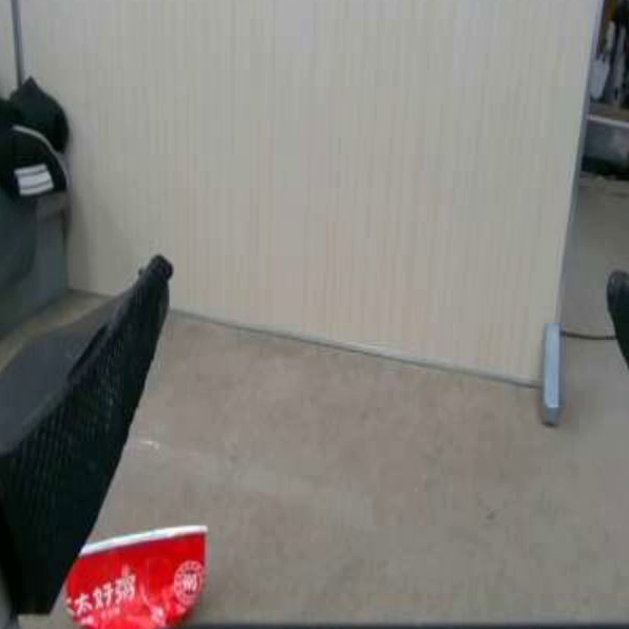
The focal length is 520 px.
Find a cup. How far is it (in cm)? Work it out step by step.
Pixel: (135, 583)
Endpoints: (65, 601), (205, 571)
Apparent size = √((205 − 65)² + (601 − 571)²) = 143 px
Real size ≈ 14.8 cm
Distance = focal length × real size / apparent size = 520 × 14.8 / 143 = 53.8 cm
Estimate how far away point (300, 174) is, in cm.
112.8
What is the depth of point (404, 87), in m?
1.044
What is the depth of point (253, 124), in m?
1.128
